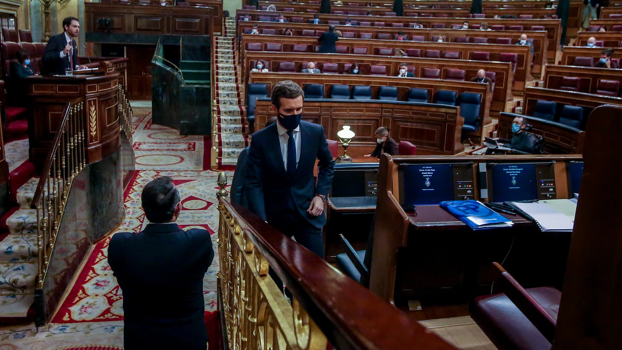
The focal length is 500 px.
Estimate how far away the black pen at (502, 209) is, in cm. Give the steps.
Edge pixels: (484, 203), (517, 212)
Actual size across the view ≈ 19.5 cm
Size in the image = √((517 − 484)² + (212 − 203)²) = 34 px
Depth = focal length × actual size ÷ size in the image = 500 × 19.5 ÷ 34 = 286.8 cm
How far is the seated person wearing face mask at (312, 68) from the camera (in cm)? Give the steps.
Edge pixels: (301, 71), (320, 71)
Actual size across the view ≈ 34.8 cm
Size in the image = 320 − 301 = 19 px
Depth = focal length × actual size ÷ size in the image = 500 × 34.8 ÷ 19 = 915.8 cm
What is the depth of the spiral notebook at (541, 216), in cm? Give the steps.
Edge pixels: (516, 202), (569, 231)
Actual size across the view ≈ 33.1 cm
Size in the image = √((569 − 516)² + (231 − 202)²) = 60 px
Depth = focal length × actual size ÷ size in the image = 500 × 33.1 ÷ 60 = 275.8 cm
